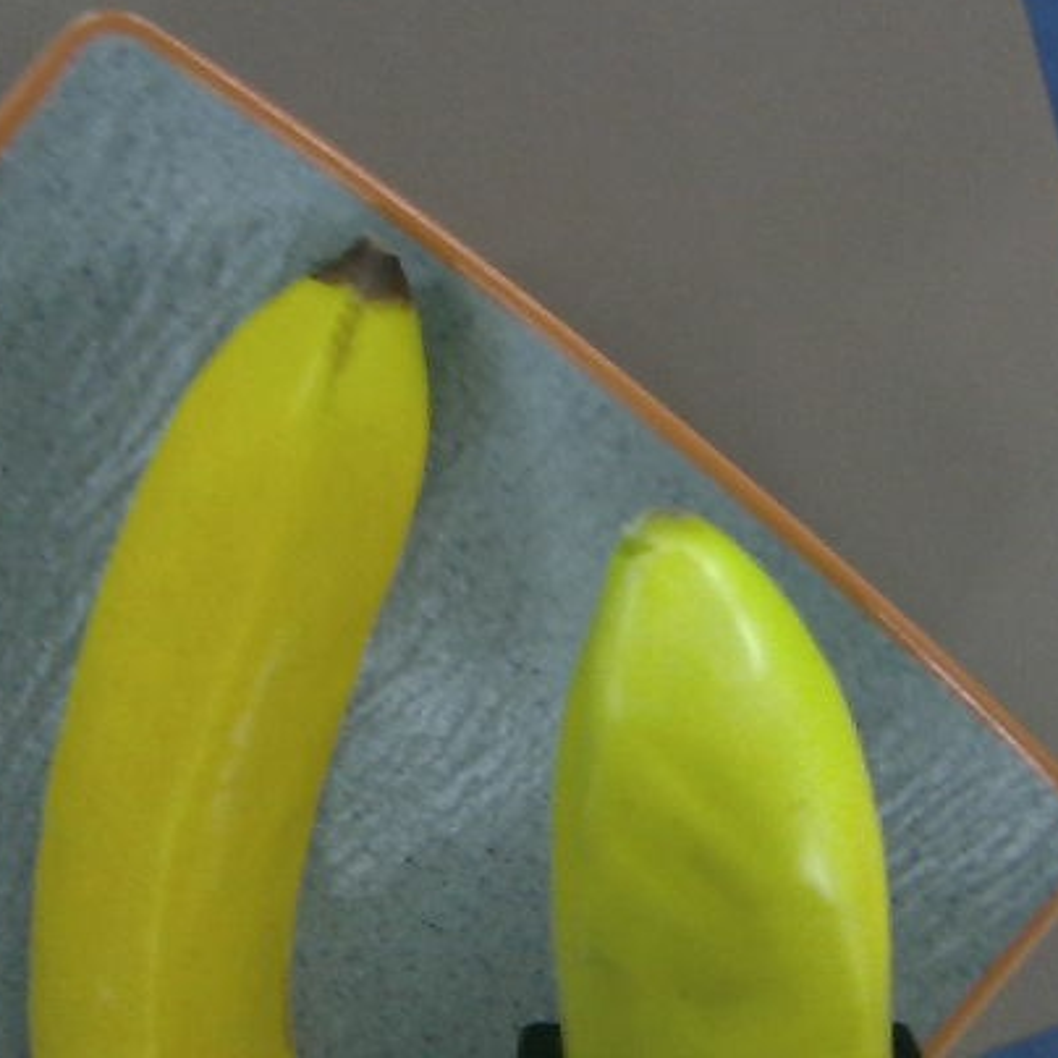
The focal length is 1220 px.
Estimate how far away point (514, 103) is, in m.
0.248
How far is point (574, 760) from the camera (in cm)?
17.7
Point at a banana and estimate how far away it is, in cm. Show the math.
Position in the image: (268, 522)
Opposite edges: (89, 624), (352, 683)
Size in the image = sqrt((352 - 89)^2 + (683 - 624)^2) = 270 px
True size: about 4.4 cm
Depth = focal length * true size / size in the image = 1220 * 4.4 / 270 = 19.9 cm
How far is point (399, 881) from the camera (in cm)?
22.6
